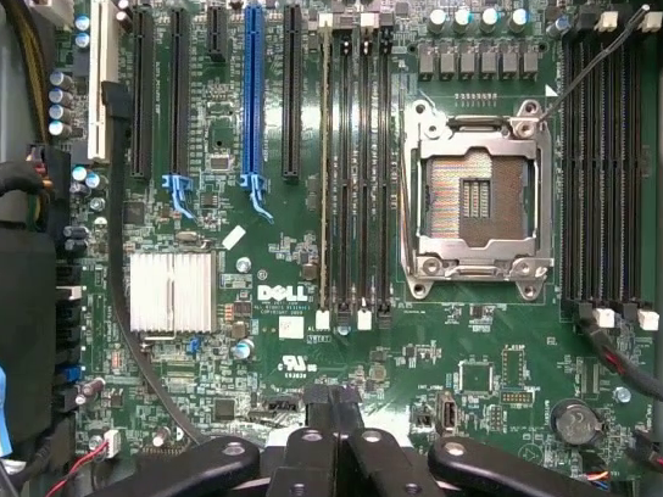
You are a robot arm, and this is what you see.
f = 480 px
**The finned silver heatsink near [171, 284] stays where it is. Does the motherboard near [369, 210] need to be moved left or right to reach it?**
left

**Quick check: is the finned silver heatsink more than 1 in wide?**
yep

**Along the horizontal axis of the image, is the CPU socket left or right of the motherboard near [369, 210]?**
right

